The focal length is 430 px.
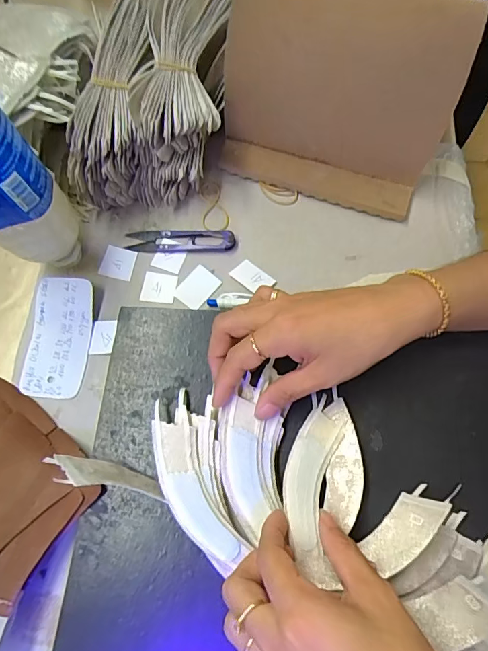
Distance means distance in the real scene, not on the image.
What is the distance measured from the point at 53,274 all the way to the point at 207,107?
19.5 centimetres

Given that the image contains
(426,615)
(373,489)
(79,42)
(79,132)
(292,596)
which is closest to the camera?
(292,596)

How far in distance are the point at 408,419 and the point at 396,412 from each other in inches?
0.40

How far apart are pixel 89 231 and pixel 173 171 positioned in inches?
3.96

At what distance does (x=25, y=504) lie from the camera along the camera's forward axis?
12.12 inches

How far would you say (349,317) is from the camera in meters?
0.270

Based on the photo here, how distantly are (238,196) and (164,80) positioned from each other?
0.116 m

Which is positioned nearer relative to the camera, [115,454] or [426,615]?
[426,615]

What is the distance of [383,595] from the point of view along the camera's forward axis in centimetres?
21.4

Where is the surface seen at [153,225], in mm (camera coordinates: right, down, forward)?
(-86, -95, 406)

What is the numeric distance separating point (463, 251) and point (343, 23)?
0.694 feet

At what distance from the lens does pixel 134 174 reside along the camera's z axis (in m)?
0.386

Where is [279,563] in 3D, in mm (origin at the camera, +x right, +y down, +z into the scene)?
(19, 125, 225)

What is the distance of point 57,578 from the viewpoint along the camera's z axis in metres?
0.312

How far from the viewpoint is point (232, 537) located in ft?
0.901

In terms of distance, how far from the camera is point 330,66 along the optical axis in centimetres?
33.3

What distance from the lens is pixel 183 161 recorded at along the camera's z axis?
0.372 metres

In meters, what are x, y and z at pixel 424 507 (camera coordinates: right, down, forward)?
(0.112, 0.113, 0.265)

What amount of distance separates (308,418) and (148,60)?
0.345m

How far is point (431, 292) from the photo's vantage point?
0.911ft

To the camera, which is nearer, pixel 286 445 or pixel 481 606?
pixel 481 606

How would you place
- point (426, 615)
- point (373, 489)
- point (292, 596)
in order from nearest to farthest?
point (292, 596), point (426, 615), point (373, 489)

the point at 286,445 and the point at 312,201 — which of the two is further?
the point at 312,201
